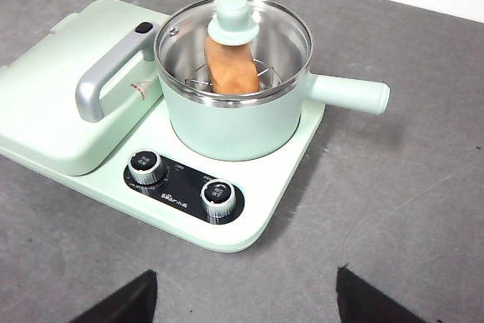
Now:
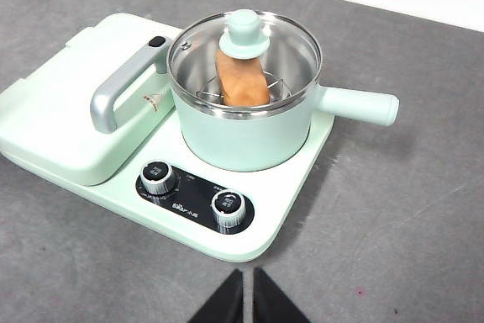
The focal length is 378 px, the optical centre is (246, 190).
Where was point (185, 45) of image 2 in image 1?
[172, 31]
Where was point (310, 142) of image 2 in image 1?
[301, 130]
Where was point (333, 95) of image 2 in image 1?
[323, 83]
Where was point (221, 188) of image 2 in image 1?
[211, 178]
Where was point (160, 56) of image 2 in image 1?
[148, 43]
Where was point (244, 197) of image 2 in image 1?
[234, 186]
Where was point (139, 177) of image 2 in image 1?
[127, 166]
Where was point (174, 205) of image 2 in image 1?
[163, 195]
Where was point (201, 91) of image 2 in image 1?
[190, 78]
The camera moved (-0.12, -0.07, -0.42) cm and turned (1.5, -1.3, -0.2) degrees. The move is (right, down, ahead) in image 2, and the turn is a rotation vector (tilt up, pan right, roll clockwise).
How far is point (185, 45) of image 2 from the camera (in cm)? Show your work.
Same point in image 1: (172, 31)
Lens distortion: small
With the camera's turn undone = (172, 31) rotated by (-1.5, 1.3, 0.2) degrees = (182, 43)
Parallax in x = 182 - 185 = -3 px, too small to triangulate
Estimated depth ≈ 40.1 cm
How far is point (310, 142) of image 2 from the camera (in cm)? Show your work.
Same point in image 1: (301, 130)
Lens distortion: small
With the camera's turn undone = (301, 130) rotated by (-1.5, 1.3, 0.2) degrees = (310, 140)
Parallax in y = 140 - 142 = -2 px, too small to triangulate
Estimated depth ≈ 43.6 cm
